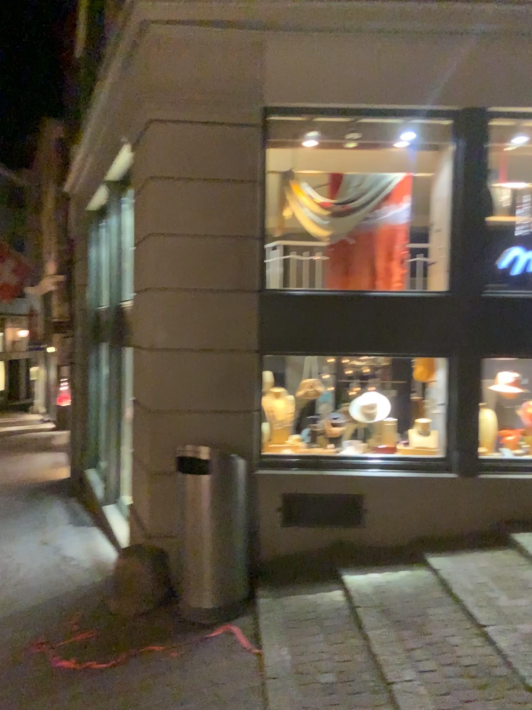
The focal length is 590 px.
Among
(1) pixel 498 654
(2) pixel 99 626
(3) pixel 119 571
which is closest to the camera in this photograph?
(1) pixel 498 654

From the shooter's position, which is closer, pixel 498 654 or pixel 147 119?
pixel 498 654

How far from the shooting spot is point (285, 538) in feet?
15.1

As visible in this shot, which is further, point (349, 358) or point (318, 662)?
point (349, 358)

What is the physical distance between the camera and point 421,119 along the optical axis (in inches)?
180

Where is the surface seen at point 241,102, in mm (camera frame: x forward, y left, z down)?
(4438, 179, -1842)

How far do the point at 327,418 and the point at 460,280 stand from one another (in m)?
1.55

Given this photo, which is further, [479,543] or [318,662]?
[479,543]

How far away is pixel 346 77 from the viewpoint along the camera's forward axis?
452cm

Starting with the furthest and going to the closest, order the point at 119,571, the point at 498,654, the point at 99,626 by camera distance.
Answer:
the point at 119,571, the point at 99,626, the point at 498,654

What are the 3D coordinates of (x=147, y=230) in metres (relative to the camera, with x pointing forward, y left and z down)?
(4.47, 0.90, -0.89)

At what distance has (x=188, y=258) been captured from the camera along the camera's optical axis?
4480mm

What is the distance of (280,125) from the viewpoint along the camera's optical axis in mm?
4613

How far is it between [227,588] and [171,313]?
2.00 metres

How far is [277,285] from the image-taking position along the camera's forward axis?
4699 mm

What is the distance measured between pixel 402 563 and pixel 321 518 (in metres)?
0.67

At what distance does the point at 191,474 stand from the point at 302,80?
10.0ft

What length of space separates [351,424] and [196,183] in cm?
231

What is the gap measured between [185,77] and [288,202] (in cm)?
123

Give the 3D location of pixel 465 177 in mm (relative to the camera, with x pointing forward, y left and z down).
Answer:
(4613, -1572, -1328)

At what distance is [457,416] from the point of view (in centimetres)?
468

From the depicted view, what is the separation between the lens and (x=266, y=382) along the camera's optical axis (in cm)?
476

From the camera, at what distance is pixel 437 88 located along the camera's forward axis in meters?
4.53
